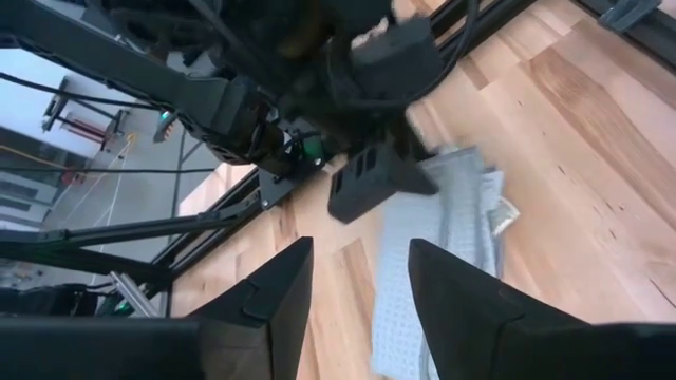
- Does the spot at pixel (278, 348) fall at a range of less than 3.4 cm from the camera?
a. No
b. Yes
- a. No
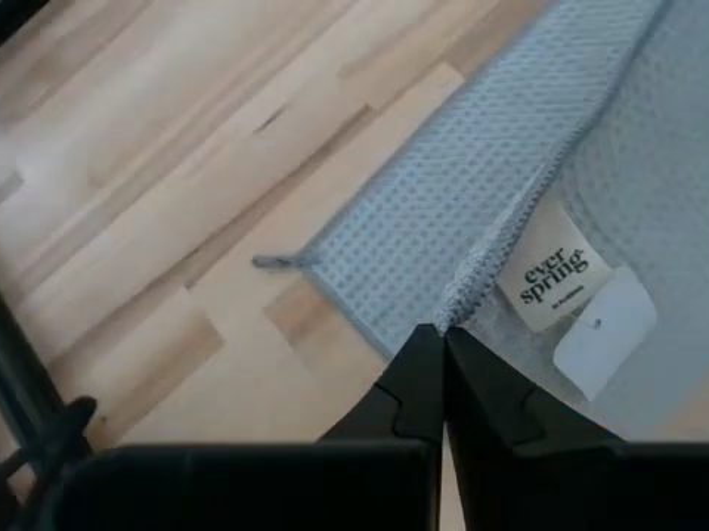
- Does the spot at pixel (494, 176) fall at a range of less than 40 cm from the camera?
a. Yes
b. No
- a. Yes
